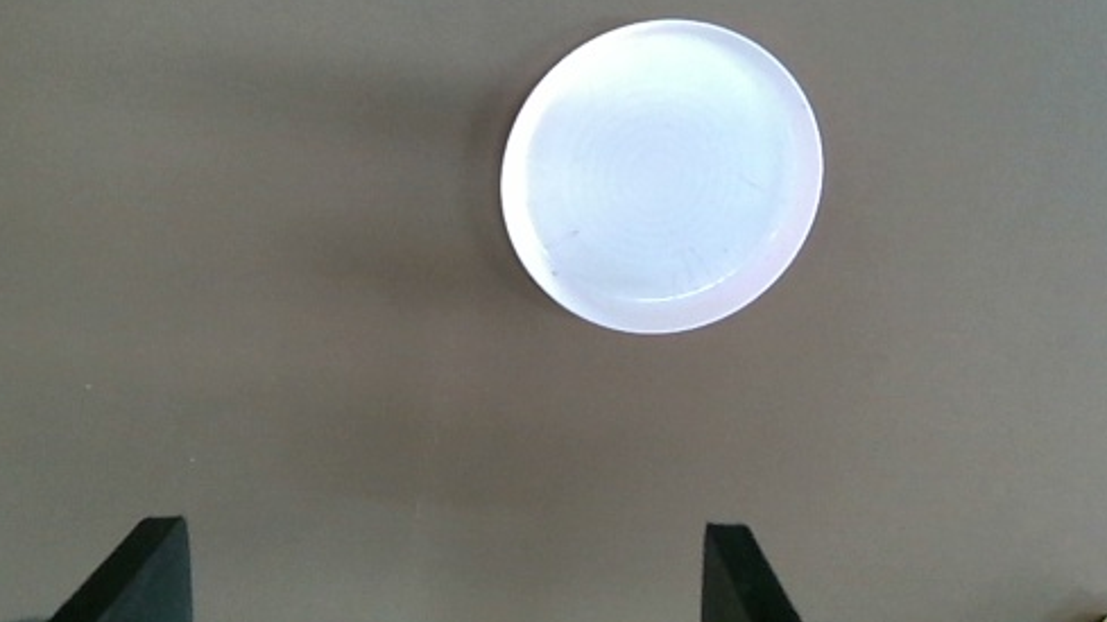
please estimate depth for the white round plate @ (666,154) The camera is 19.9 in from the white round plate @ (666,154).
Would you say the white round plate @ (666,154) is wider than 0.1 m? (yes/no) yes
